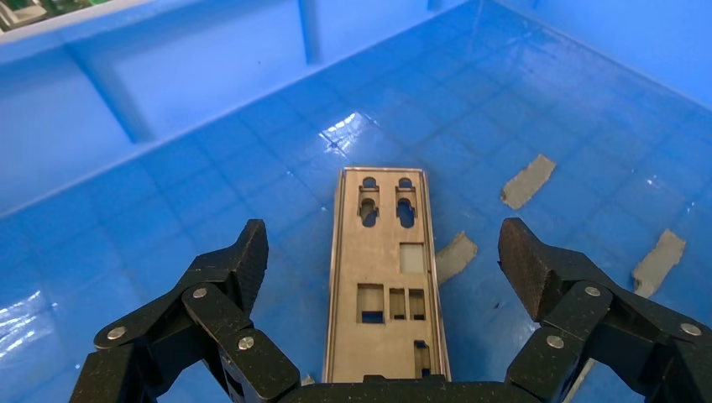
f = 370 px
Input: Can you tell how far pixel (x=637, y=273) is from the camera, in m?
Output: 0.171
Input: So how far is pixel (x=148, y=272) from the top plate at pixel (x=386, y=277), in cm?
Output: 10.8
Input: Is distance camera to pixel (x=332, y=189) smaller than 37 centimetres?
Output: yes
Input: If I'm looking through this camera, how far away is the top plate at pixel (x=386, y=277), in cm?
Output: 15.7
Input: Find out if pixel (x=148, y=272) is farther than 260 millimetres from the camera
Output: no
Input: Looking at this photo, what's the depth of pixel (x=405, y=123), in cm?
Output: 22.7
